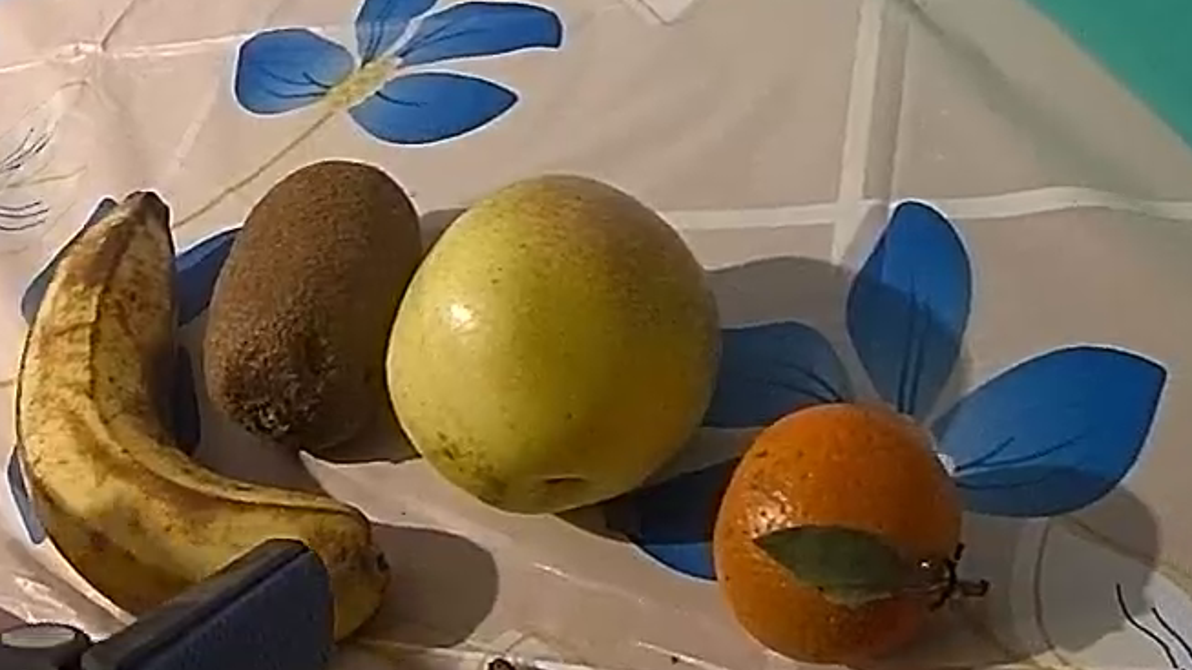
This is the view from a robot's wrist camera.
Pick the item nearer the photo's left edge: the yellow pear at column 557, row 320 or the kiwi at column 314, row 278?
(A) the kiwi (B) the yellow pear
A
Tap the kiwi on its left side, camera view. Does the kiwi end up farther or closer, relative to the yellow pear?
(A) farther (B) closer
B
